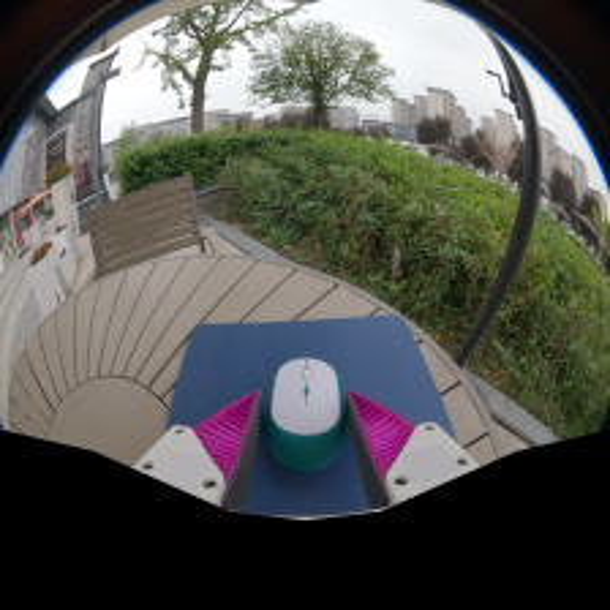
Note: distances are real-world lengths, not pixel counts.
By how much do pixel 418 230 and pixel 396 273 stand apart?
0.296 metres

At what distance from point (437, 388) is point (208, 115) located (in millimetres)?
5408

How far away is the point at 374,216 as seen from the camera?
142.7 centimetres

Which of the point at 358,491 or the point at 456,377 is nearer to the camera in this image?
the point at 358,491

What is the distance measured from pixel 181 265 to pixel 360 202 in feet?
4.557

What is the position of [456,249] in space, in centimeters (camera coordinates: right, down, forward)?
(75.4, -27.5, 99.6)

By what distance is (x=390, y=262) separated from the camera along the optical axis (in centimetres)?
139.6

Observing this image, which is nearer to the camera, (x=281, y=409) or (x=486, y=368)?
(x=281, y=409)

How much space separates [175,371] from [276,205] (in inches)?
80.28

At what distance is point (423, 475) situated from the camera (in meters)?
0.061

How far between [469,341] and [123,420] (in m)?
0.780

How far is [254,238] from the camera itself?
216.2cm

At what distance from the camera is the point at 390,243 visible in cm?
137.9

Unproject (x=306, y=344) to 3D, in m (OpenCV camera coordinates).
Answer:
(0.001, 0.042, 0.243)

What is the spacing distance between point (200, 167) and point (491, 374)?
3.626 metres

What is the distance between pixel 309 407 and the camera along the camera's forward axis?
0.154 metres

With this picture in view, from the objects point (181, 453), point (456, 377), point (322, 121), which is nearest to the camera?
point (181, 453)

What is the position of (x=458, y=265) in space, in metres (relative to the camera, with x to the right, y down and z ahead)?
(0.773, -0.194, 1.009)

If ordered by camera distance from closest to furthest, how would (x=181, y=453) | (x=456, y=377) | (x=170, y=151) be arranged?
(x=181, y=453), (x=456, y=377), (x=170, y=151)

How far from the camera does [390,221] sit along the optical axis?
4.553 feet

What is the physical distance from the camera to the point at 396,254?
133.0cm

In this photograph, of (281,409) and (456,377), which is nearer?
(281,409)

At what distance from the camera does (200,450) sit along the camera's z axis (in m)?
0.080
